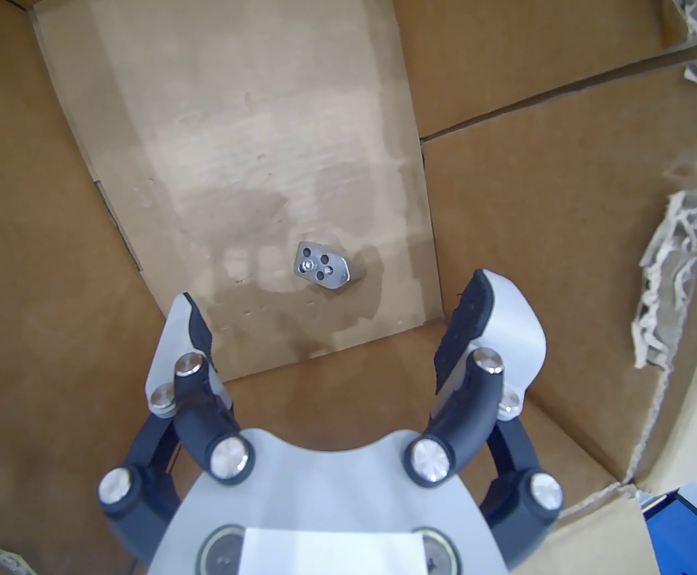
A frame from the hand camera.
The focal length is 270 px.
- the small grey metal plate at (321, 265) to the spot at pixel (571, 126) straight line: 143 millimeters
- farther object (the small grey metal plate at (321, 265) | the spot at pixel (571, 126)): the small grey metal plate at (321, 265)
- farthest of the spot at pixel (570, 52) and the spot at pixel (112, 325): the spot at pixel (112, 325)
- the spot at pixel (59, 338) vs the spot at pixel (276, 226) closest: the spot at pixel (59, 338)
